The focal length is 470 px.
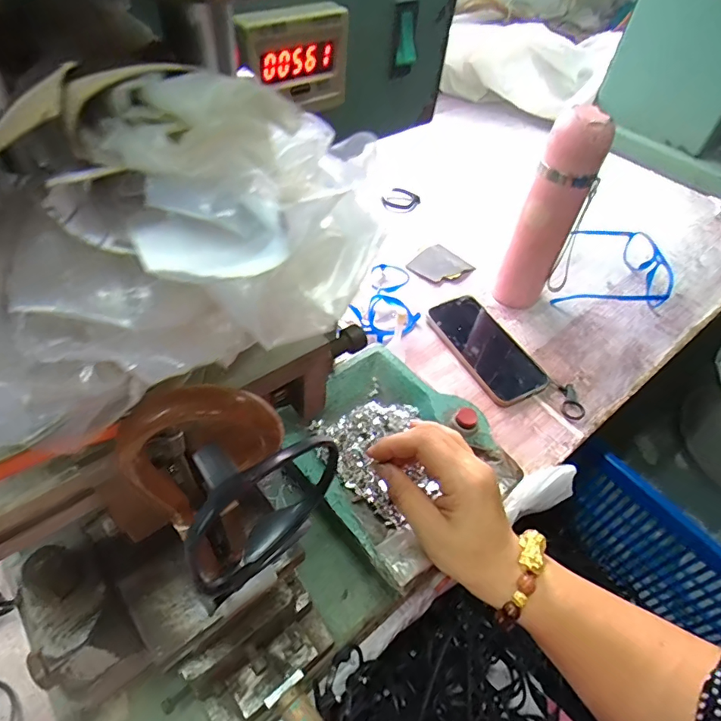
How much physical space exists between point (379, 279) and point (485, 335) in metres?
0.165

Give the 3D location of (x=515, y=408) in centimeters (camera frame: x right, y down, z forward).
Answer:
(17.2, 5.3, 52.7)

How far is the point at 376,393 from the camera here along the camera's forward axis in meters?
0.456

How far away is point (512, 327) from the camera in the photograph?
61.4 cm

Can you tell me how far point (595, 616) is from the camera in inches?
12.27

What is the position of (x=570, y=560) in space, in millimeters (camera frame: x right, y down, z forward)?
(461, 438, 1041)

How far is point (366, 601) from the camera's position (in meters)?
0.355

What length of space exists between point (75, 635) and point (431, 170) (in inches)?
48.99

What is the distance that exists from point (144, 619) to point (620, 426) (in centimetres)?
153.0

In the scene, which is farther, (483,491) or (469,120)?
(469,120)

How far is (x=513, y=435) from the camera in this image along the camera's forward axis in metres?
0.505

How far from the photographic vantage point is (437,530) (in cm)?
32.1

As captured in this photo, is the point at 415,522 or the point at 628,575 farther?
the point at 628,575

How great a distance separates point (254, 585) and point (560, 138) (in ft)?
1.685

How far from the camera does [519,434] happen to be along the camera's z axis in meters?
0.509

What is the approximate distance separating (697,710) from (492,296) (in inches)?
18.37

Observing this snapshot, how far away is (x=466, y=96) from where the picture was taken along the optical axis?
1089mm

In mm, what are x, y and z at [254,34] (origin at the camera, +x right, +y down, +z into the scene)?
(-36, -112, 164)

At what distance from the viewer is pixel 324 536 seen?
377 millimetres

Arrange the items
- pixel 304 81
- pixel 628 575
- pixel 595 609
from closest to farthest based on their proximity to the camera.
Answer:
pixel 304 81 < pixel 595 609 < pixel 628 575

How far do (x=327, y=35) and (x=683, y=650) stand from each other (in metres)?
0.402

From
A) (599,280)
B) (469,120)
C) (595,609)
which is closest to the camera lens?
(595,609)

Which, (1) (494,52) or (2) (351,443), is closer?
(2) (351,443)
